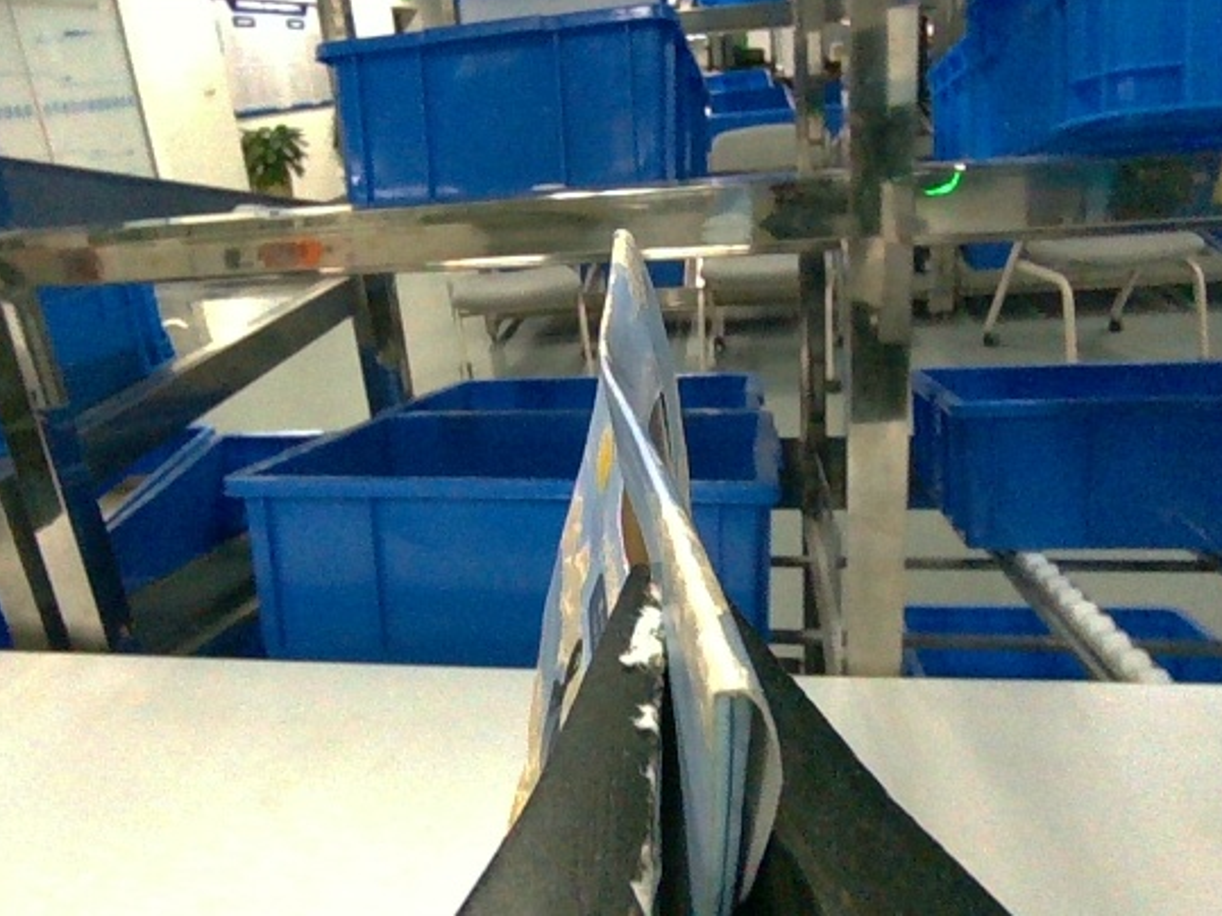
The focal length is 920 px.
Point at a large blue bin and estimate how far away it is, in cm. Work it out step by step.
Position in the image: (506, 109)
Opposite edges: (344, 126), (702, 87)
Size in pixels = sqrt((702 - 344)^2 + (126 - 87)^2) = 360 px
True size ≈ 36.5 cm
Distance = focal length * true size / size in pixels = 920 * 36.5 / 360 = 93.3 cm
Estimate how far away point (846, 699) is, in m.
0.621
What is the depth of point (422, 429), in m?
1.124
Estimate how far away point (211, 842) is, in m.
0.560
